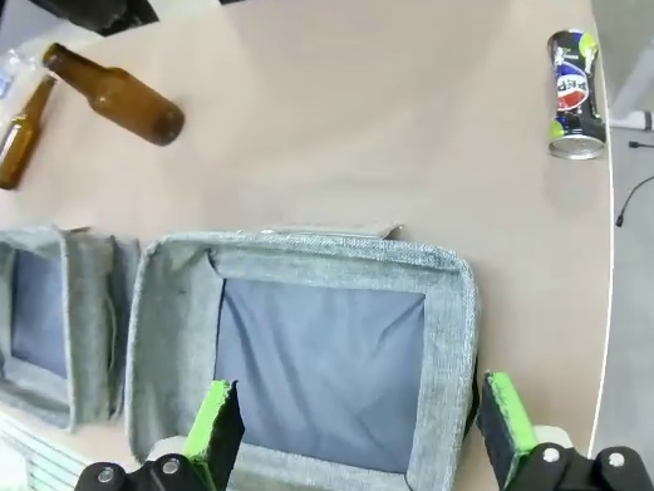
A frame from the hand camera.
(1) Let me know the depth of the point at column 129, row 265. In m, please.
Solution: Close to 0.49 m.
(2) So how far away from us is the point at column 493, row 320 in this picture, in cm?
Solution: Close to 36 cm.
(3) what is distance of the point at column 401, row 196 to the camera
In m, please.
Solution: That's 0.41 m.
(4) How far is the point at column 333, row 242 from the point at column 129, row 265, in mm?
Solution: Around 285 mm, point to point.
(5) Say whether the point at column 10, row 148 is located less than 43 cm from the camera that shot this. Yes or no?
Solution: No
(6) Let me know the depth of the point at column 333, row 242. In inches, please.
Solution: Estimated at 13 in.
